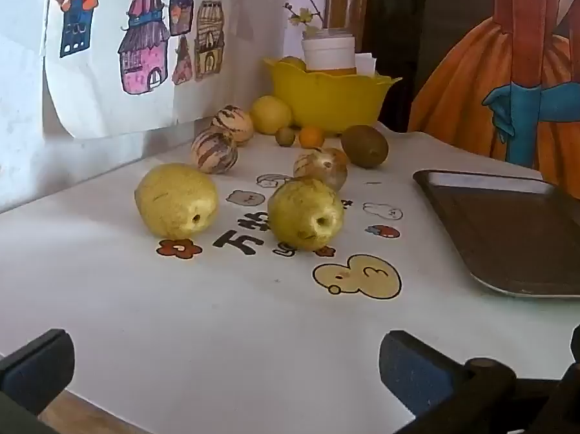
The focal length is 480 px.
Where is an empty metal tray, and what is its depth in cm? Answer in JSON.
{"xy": [539, 239], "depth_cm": 39.4}
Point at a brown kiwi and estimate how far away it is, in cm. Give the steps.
Position in the image: (365, 146)
Edge pixels: (353, 126), (377, 166)
Size in pixels = sqrt((377 - 353)^2 + (166 - 126)^2) = 47 px
Real size ≈ 5.8 cm
Distance from the camera = focal length * real size / size in pixels = 480 * 5.8 / 47 = 59.2 cm
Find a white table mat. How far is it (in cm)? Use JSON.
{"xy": [197, 339], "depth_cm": 23.7}
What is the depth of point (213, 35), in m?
0.575
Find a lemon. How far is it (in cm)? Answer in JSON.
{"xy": [269, 113], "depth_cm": 66.2}
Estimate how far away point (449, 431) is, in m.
0.067
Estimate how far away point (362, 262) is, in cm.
33.5
